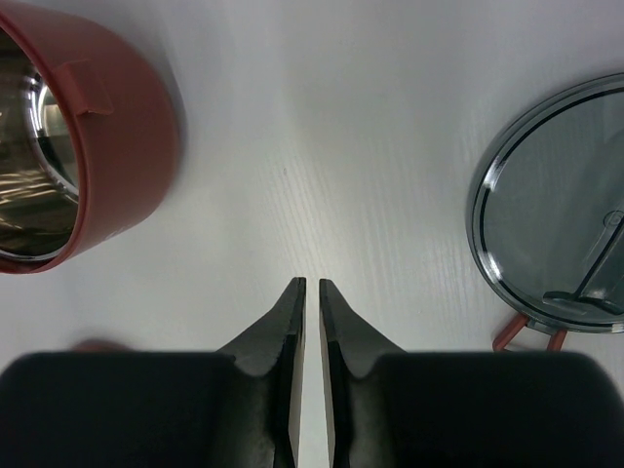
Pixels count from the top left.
Query: How far does the grey round lid @ [547, 210] sit to either side of the jaws? A rough figure will do.
Result: right: 13 cm
Query: How far in front of the end effector tip, along its axis, is the grey round lid @ [547, 210]? A rough figure will do.
Result: 7 cm
